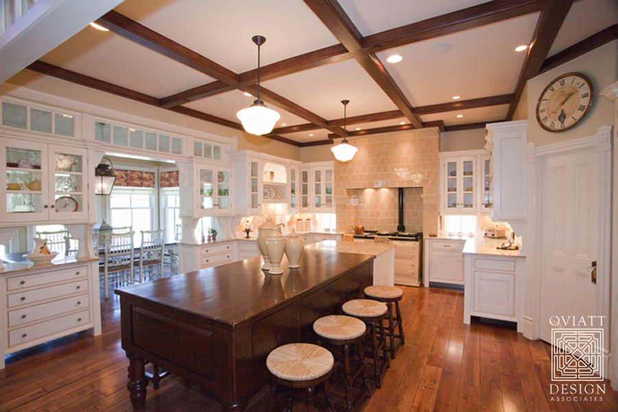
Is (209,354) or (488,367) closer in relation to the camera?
(209,354)

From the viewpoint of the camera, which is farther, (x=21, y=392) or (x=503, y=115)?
(x=503, y=115)

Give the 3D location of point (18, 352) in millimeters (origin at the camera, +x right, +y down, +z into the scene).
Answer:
(-2902, 1466, 3031)

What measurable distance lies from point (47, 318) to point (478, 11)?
469 cm

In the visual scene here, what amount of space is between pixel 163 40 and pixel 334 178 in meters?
4.29

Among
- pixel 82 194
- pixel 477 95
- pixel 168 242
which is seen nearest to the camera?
pixel 82 194

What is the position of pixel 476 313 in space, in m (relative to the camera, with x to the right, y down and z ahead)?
(2.05, 1.32, 3.71)

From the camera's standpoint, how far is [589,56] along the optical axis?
2662 mm

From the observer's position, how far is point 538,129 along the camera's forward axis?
3.18 metres

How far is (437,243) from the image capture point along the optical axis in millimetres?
5227

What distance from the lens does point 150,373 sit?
8.64 ft

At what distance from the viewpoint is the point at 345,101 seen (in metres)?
4.22

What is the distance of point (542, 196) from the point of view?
10.4ft

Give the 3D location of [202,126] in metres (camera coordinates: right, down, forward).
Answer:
(-1.71, -1.29, 4.90)

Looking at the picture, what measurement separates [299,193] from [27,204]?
4.62m

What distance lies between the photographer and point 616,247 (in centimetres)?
240

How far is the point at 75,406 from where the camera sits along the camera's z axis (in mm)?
2238

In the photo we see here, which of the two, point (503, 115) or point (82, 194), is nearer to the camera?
point (82, 194)

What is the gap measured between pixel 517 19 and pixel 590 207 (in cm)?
175

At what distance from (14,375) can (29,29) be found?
285 centimetres

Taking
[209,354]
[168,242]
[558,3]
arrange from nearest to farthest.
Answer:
[209,354] → [558,3] → [168,242]

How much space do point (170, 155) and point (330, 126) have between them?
105 inches

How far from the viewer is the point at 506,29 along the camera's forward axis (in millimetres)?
2486
